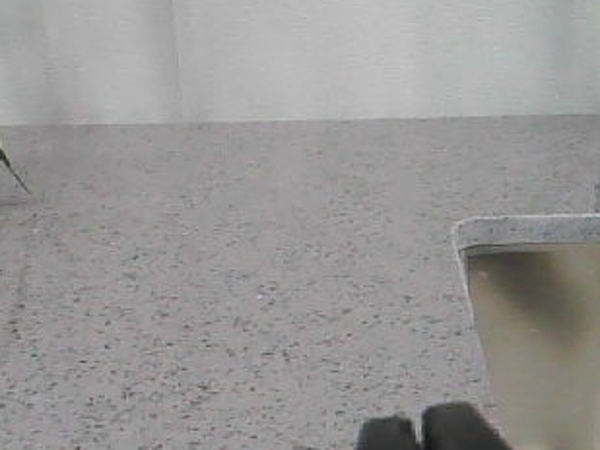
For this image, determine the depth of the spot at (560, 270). 0.42 meters
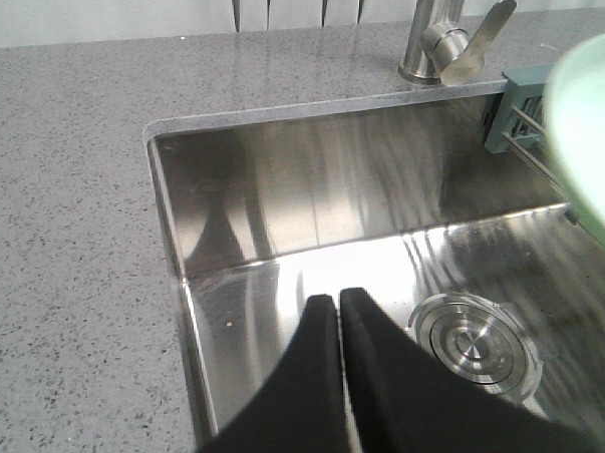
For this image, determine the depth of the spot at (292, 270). 0.54 meters
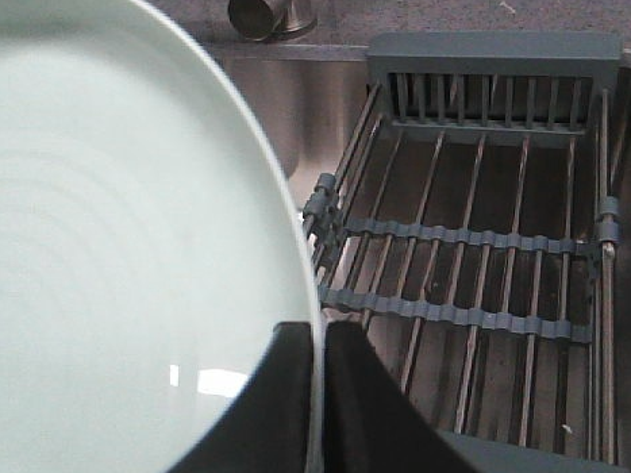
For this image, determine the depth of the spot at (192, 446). 0.15 meters
